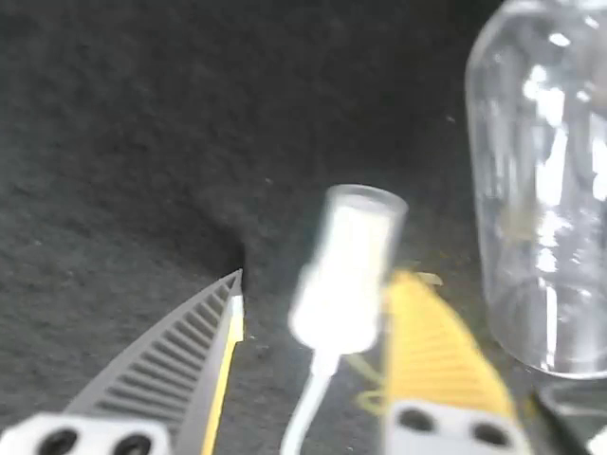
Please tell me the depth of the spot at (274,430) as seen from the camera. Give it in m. 0.161 meters
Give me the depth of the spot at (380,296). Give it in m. 0.127 meters
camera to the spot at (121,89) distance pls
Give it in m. 0.094 meters
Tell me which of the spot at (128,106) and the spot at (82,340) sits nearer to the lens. The spot at (128,106)
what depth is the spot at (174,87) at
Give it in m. 0.095 meters
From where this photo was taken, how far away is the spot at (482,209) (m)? 0.123 meters
